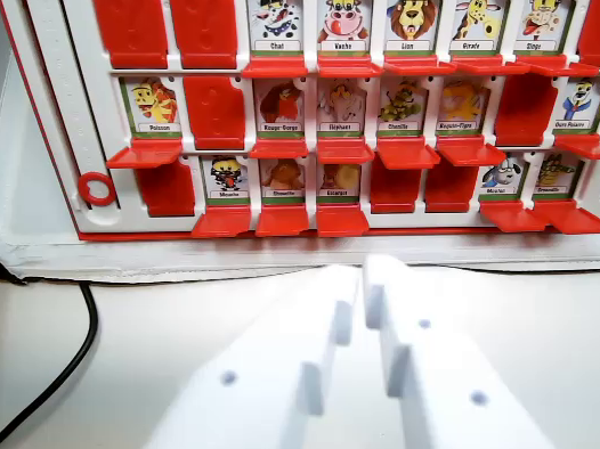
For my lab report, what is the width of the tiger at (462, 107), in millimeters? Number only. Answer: 21
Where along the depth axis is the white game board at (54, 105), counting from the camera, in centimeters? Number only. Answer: 19.6
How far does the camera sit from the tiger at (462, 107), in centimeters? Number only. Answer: 21.1
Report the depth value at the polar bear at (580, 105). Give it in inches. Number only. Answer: 8.5
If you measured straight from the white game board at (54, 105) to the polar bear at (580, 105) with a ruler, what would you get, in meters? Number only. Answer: 0.273
